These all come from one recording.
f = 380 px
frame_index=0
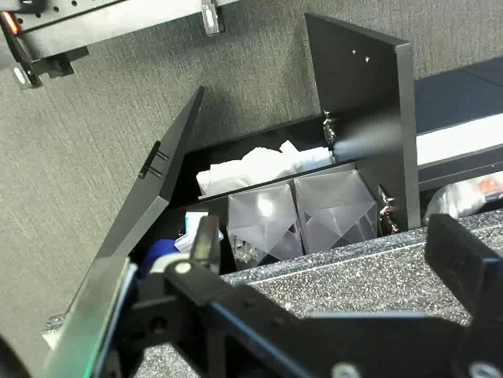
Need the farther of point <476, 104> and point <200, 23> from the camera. point <200, 23>
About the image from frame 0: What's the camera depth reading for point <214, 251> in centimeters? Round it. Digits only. 13
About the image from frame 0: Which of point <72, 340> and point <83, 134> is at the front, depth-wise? point <72, 340>
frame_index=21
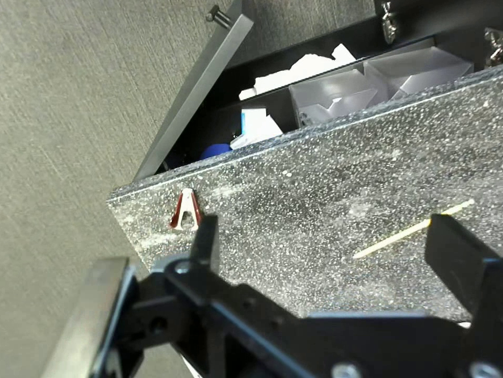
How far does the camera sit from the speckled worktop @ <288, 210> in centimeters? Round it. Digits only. 55
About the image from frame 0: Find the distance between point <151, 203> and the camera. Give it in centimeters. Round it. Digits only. 58
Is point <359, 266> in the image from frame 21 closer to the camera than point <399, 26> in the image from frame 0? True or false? true
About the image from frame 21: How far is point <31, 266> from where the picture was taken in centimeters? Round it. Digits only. 167
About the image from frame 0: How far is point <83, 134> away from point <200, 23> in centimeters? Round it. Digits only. 56
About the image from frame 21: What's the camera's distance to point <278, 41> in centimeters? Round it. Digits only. 124
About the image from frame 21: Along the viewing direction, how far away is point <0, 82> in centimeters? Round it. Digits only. 129
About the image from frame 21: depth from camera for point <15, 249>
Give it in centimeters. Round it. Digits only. 163
